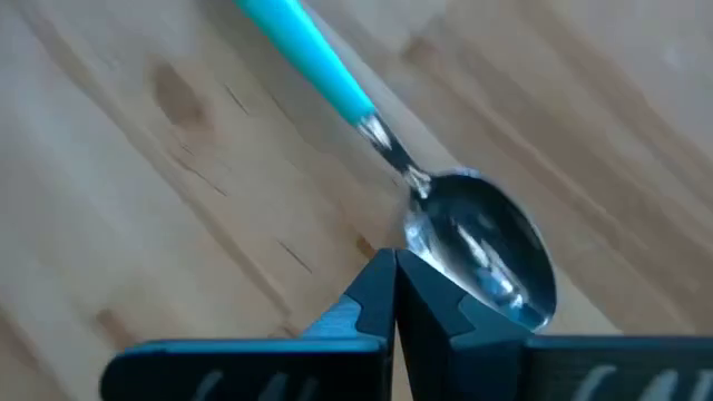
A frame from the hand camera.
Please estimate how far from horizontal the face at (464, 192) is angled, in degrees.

approx. 3°

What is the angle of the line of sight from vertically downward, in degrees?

approx. 16°

